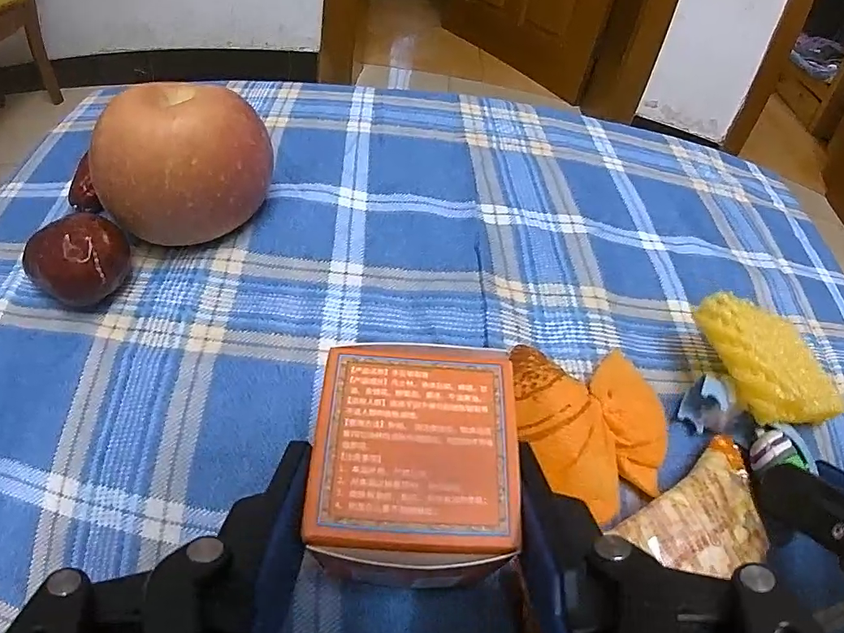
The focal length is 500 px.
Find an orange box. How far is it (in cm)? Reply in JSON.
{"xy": [414, 476], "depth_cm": 9.8}
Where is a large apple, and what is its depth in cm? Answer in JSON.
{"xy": [179, 157], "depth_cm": 15.6}
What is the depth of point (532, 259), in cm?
21.4
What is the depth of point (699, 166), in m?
0.299
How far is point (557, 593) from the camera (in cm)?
7.0
